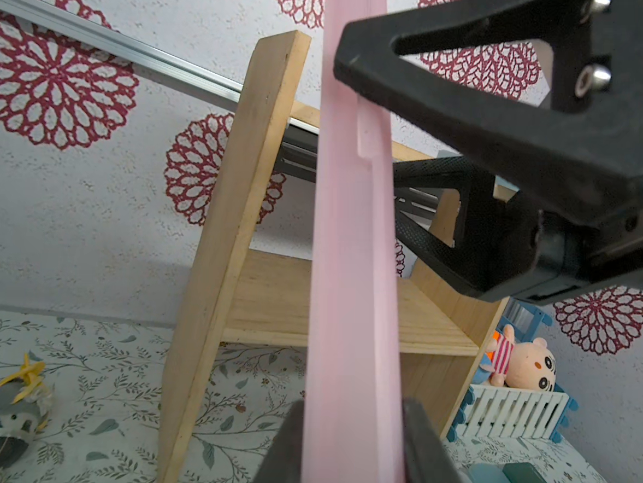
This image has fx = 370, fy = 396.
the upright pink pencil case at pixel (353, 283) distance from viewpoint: 8.2 cm
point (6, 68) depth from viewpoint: 55.2 cm
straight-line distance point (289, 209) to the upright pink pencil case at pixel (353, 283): 66.1 cm
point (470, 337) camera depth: 55.1 cm
